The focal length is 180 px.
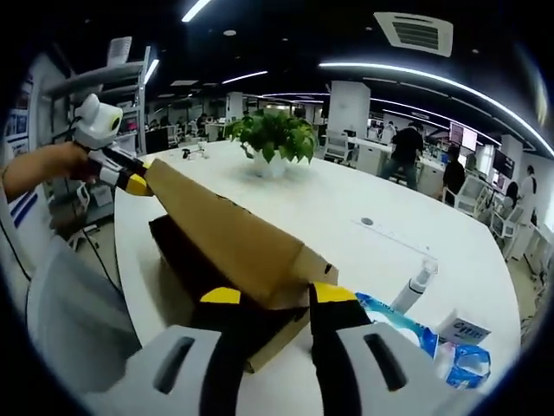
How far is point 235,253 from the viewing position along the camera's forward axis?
0.303ft

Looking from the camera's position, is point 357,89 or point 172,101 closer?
point 357,89

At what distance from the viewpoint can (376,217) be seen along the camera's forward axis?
0.527 metres

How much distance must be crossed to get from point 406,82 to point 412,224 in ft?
17.087

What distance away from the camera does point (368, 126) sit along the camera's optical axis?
15.966 feet

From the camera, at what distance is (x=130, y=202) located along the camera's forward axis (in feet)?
1.677

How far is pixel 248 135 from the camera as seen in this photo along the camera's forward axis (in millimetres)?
664

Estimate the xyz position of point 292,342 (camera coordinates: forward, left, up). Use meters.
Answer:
(0.196, -0.019, -0.188)

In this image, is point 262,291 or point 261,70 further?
point 261,70

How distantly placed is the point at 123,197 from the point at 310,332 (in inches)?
30.66

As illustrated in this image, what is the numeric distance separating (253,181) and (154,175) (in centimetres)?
53.0

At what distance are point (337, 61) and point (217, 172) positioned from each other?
430.3cm

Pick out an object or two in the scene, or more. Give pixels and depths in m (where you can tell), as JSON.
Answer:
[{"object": "blue-and-white soft packet", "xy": [393, 320], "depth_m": 0.184}, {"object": "shoe box", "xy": [195, 286]}, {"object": "potted green plant", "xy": [276, 139], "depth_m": 0.659}, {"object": "lid", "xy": [227, 243]}, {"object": "small white bottle", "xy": [415, 286], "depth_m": 0.180}, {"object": "small white carton", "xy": [466, 331]}]

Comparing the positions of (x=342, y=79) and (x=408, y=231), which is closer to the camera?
(x=408, y=231)

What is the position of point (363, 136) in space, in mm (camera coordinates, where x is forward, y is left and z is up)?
(4838, -2622, 2077)

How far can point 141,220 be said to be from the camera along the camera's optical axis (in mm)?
422

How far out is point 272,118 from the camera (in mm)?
621

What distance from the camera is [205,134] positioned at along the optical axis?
19.092 feet
